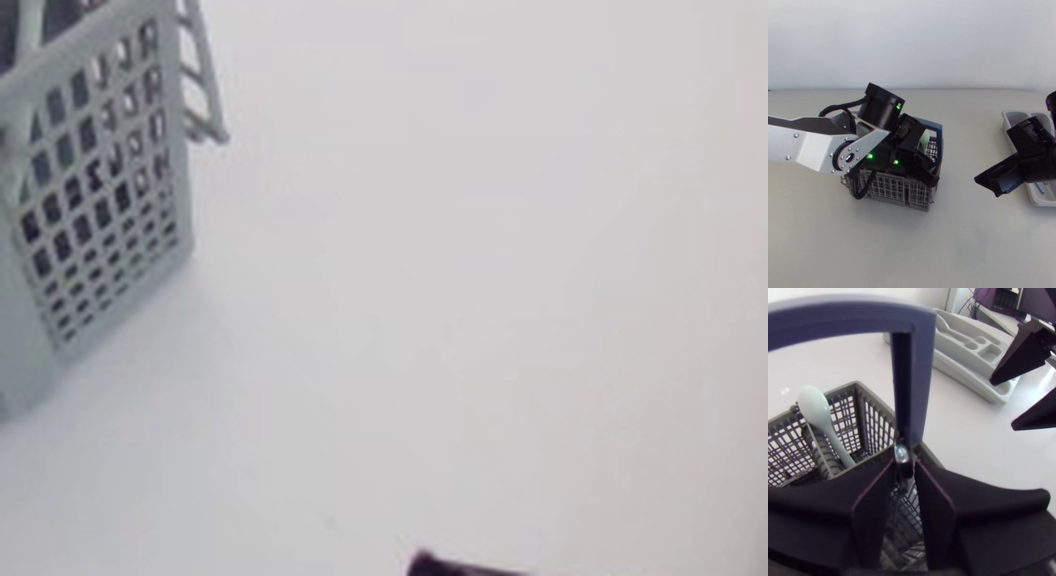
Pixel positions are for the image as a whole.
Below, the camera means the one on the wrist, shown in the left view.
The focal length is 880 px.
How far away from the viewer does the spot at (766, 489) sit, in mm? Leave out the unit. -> 261
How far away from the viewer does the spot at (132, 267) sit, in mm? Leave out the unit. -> 249
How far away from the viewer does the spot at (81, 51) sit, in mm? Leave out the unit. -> 176
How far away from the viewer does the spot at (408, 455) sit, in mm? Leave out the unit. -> 253
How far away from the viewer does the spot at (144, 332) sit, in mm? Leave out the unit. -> 264
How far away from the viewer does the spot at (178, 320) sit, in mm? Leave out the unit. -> 267
